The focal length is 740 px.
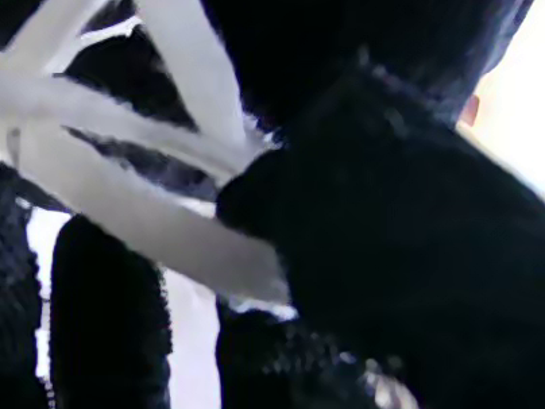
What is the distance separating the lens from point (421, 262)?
0.072 m

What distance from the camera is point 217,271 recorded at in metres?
0.103

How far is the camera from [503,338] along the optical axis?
0.065 m

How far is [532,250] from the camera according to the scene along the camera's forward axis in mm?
69

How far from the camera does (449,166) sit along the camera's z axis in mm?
76

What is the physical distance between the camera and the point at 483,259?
2.73 inches

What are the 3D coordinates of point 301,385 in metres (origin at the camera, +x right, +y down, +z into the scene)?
(0.004, 0.029, 0.120)

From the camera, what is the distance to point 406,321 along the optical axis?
7.1cm

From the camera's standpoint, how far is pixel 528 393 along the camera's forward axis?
63 mm

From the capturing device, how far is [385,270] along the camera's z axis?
0.073 metres

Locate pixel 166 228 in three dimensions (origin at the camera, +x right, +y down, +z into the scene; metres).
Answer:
(-0.015, 0.003, 0.105)

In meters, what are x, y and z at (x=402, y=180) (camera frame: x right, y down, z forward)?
(0.011, -0.002, 0.076)
